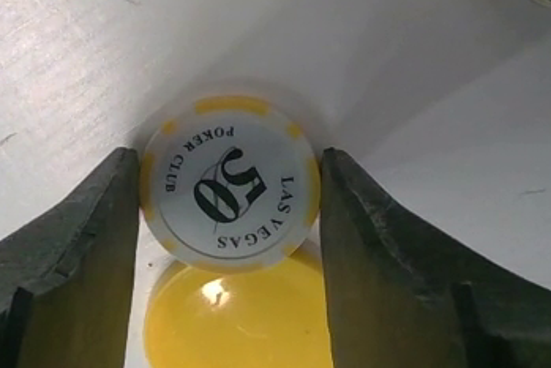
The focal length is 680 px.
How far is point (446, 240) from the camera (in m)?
0.095
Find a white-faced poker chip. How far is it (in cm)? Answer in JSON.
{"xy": [231, 185], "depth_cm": 14.4}
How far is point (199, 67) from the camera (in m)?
0.145
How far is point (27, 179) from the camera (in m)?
0.154
